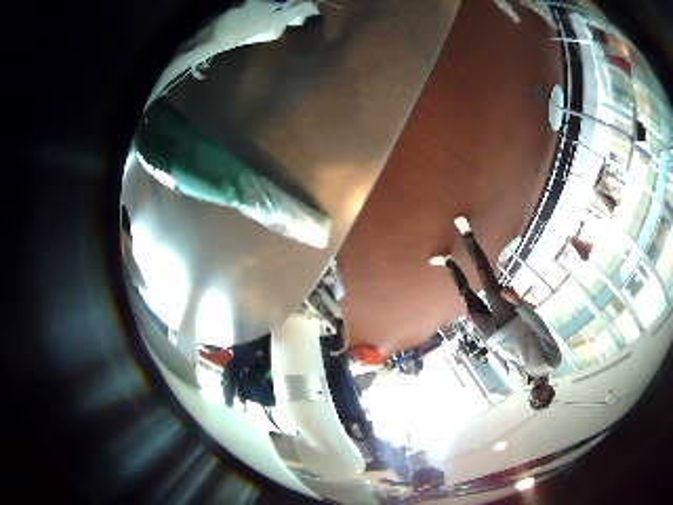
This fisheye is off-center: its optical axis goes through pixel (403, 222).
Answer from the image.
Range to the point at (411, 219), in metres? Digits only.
1.206
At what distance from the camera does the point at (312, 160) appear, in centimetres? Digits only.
6.5
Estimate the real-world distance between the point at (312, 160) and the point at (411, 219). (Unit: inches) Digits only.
45.1
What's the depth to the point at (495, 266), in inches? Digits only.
101.7
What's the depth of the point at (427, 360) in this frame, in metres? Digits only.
4.021
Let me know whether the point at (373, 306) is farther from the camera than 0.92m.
yes
